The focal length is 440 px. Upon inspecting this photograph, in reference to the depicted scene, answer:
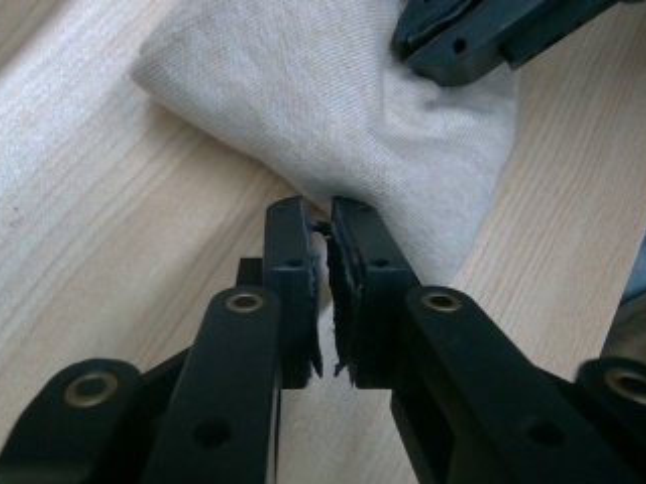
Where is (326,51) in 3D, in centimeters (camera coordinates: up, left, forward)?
(3.5, 0.0, 8.1)

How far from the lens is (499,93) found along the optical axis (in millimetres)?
114

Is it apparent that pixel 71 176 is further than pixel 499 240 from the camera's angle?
No

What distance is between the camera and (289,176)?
0.298 feet

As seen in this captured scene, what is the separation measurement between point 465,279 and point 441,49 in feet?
0.204

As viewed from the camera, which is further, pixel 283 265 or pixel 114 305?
pixel 114 305

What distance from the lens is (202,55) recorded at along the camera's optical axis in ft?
0.256

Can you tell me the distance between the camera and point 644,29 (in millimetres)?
167

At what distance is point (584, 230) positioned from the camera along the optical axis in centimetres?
14.4

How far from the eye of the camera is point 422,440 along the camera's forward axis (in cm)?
6.9

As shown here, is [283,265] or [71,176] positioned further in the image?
[71,176]

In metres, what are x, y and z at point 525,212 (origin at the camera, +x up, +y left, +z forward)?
(0.009, -0.061, 0.137)

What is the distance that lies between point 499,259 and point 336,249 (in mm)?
66

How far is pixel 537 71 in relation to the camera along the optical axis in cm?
14.7

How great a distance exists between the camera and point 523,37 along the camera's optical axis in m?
0.099

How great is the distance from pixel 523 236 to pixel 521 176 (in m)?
0.019

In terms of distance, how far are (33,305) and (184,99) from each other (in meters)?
0.055

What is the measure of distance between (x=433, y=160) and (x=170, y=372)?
6.5 centimetres

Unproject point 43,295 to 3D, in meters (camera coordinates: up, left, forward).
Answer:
(-0.012, 0.061, 0.090)

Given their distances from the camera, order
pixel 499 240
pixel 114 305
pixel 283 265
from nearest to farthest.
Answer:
pixel 283 265
pixel 114 305
pixel 499 240

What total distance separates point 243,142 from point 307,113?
14mm

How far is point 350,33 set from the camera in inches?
3.27

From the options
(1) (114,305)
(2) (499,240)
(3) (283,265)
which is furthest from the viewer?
(2) (499,240)
